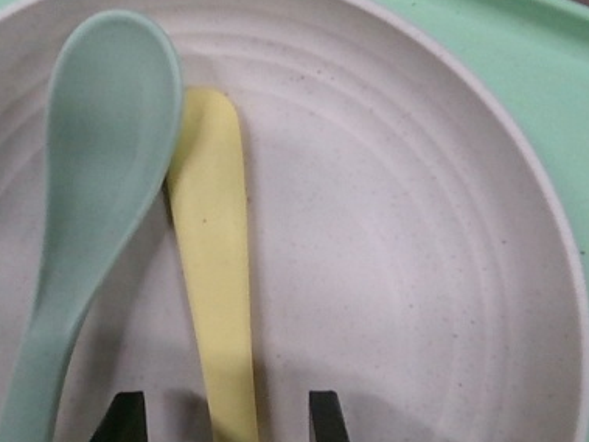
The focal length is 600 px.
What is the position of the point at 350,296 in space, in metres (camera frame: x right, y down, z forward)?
(0.015, 0.021, 0.170)

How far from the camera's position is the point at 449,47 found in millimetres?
171

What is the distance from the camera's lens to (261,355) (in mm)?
171

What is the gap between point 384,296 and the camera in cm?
17.0

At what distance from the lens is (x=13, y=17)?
0.482ft

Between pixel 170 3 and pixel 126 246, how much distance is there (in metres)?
0.067

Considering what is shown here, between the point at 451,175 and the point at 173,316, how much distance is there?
0.285 ft

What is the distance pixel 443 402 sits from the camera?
0.169 metres

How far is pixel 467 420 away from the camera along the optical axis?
0.169 metres

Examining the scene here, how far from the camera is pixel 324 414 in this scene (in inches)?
5.80

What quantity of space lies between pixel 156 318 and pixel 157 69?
7.0cm

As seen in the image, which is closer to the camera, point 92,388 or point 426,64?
point 426,64

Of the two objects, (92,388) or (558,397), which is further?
(92,388)

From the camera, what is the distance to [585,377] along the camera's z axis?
0.146 metres

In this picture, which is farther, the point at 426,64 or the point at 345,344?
the point at 345,344

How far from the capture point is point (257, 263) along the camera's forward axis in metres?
0.171

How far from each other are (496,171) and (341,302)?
0.178ft

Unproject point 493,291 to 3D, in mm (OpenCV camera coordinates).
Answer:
(54, 19, 166)

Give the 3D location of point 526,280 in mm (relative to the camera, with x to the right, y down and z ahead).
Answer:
(59, 15, 157)

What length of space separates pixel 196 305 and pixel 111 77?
0.212 feet
